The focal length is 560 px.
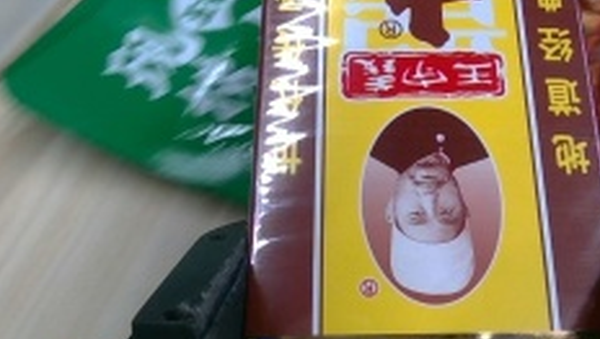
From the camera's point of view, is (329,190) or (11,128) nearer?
(329,190)

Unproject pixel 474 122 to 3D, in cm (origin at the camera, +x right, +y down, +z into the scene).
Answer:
(2.9, -0.8, 9.1)

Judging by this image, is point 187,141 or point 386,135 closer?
point 386,135

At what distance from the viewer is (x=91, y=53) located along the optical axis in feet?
0.633

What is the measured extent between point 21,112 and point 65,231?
4.8cm

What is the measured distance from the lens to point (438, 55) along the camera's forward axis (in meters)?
0.097

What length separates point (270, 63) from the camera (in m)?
0.100

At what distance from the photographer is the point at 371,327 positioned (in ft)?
0.261

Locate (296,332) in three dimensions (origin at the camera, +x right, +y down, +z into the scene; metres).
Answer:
(0.000, 0.024, 0.081)

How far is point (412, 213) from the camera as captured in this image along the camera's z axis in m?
0.086

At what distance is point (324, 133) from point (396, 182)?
0.048 feet

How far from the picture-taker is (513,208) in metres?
0.084

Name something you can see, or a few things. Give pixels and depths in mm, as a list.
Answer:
- yellow-and-maroon carton (430,148): 90 mm

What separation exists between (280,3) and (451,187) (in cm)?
4.6

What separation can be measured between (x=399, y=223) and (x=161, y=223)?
10.6 centimetres

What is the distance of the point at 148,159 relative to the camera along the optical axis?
0.174 metres

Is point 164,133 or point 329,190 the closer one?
point 329,190

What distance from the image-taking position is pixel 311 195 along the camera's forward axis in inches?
3.52
